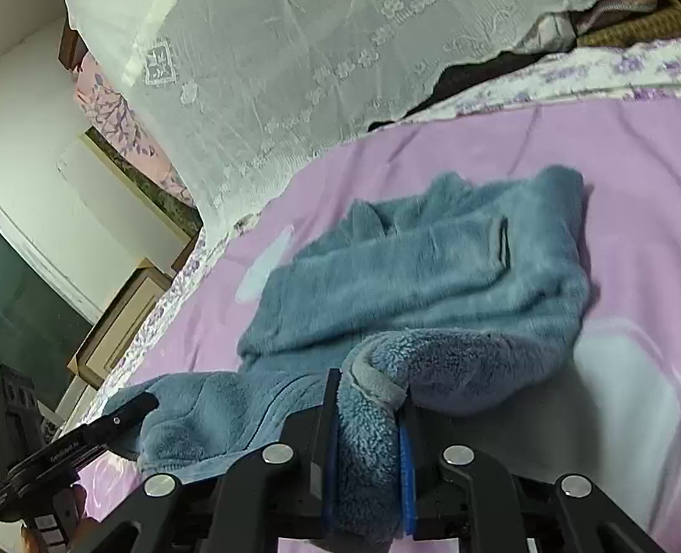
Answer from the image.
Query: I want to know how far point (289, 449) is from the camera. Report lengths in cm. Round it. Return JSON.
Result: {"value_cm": 8}
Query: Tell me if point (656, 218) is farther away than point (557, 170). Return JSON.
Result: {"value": false}
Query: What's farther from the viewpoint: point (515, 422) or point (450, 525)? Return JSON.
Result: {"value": "point (515, 422)"}
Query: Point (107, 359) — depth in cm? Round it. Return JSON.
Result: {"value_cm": 154}
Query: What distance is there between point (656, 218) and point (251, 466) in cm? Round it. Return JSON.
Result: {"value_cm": 29}
